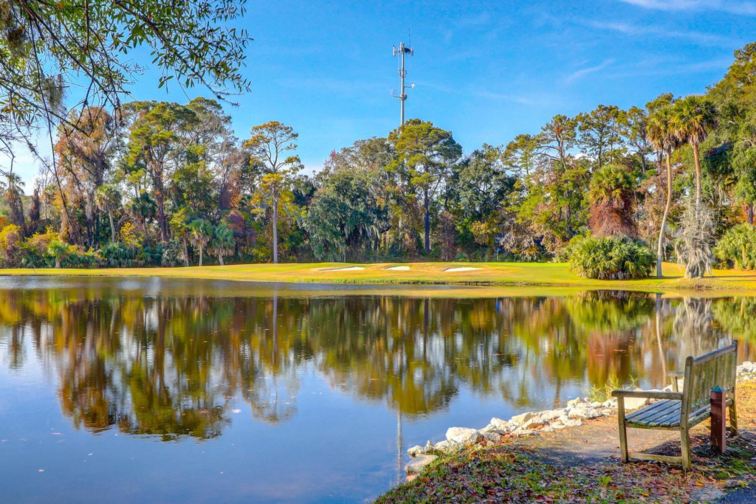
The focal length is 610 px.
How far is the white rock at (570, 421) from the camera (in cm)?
804.7
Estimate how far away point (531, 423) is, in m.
8.164
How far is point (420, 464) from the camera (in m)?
6.957
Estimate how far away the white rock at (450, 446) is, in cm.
732.4
